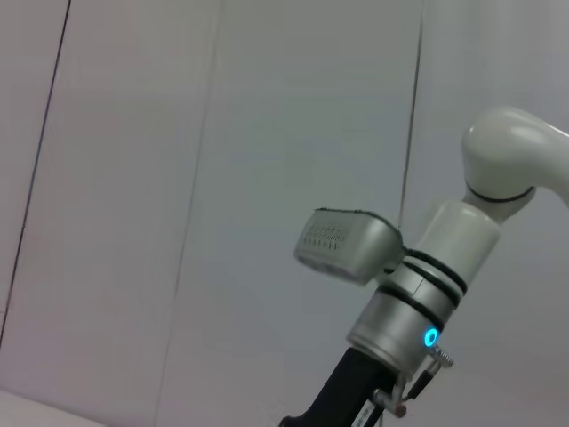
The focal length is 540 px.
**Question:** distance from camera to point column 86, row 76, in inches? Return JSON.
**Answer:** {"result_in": 45.3}

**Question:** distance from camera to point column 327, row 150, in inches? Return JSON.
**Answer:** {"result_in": 35.6}

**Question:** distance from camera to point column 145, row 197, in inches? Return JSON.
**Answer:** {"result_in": 40.9}

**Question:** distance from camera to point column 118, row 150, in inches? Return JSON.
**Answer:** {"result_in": 42.7}

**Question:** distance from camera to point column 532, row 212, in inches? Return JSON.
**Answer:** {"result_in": 30.1}

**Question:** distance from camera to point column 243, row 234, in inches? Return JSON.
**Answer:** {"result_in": 36.9}

